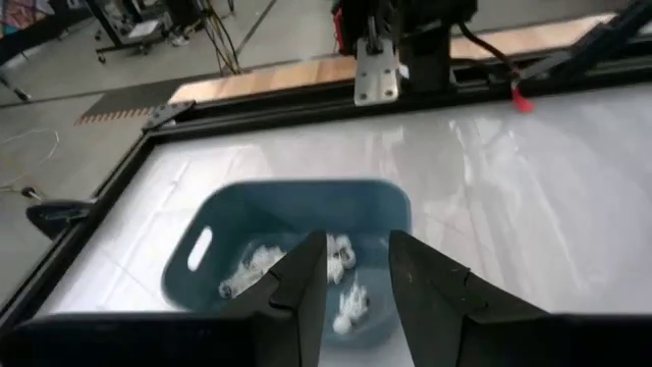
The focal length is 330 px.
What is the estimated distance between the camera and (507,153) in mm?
297

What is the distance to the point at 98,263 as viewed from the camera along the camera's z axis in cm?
30.7

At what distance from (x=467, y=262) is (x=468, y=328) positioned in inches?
7.53

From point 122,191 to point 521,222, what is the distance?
0.41m

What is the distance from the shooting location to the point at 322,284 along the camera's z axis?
88 millimetres

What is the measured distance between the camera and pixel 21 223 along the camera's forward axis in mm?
1814

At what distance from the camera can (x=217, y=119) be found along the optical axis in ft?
1.40

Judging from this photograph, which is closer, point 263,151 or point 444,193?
point 444,193

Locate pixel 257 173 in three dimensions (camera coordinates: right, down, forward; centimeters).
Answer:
(-7.6, -1.4, 35.2)

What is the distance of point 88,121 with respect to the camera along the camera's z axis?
101.53 inches

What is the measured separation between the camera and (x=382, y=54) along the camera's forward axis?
1.421ft

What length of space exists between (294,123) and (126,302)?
249 mm

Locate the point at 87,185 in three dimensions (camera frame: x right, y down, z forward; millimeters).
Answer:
(-1443, -9, 1949)

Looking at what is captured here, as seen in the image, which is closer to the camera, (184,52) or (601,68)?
(601,68)

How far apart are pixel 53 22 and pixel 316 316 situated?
19.940 ft

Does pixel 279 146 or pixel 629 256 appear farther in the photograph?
pixel 279 146

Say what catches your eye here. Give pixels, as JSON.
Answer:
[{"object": "blue-grey bin", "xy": [295, 245]}]

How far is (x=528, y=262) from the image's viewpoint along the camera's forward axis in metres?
0.22
